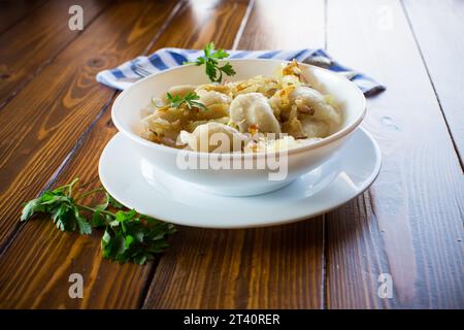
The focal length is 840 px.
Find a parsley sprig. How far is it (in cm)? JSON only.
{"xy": [116, 224], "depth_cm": 64.5}
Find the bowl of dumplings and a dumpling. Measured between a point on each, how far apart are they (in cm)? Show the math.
Bowl of dumplings: at (239, 125), depth: about 67.5 cm
Dumpling: at (213, 138), depth: about 64.6 cm
Offset in the image plane: about 2.3 cm
Depth offset = 67.5 - 64.6 = 2.9 cm
Total distance = sqrt(offset in the image plane^2 + depth offset^2) = sqrt(2.3^2 + 2.9^2) = 3.7 cm
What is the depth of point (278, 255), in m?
0.627
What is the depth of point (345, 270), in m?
0.610
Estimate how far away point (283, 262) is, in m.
0.620
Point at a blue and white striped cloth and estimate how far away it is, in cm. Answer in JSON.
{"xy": [192, 55], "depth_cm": 102.6}
